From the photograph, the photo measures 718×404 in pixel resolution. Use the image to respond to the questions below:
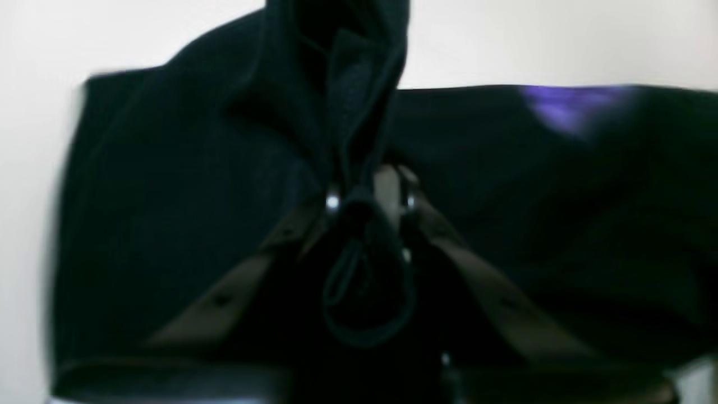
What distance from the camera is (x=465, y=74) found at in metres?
0.20

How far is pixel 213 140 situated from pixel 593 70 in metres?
0.25

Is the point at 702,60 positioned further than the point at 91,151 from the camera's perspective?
Yes

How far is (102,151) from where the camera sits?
0.16 meters

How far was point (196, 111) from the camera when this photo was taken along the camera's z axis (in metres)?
0.17

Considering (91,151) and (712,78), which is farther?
(712,78)

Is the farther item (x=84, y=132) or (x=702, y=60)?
(x=702, y=60)

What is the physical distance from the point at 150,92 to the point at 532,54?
240mm

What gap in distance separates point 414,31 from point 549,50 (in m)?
0.10

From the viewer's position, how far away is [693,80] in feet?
0.71

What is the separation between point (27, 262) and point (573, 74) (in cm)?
33.5

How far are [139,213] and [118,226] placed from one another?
0.037ft

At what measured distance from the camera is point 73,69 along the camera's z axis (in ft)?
0.57

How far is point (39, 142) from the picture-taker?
0.16m

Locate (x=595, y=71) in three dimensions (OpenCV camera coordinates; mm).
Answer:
(160, -93, 209)

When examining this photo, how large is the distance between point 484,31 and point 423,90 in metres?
0.07

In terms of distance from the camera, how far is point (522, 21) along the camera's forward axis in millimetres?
213

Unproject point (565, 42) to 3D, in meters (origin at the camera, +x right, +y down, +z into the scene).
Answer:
(0.140, -0.114, 0.212)

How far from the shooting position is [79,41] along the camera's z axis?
179 mm

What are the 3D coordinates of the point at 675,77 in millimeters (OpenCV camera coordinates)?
(225, -93, 216)

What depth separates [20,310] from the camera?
0.14 m
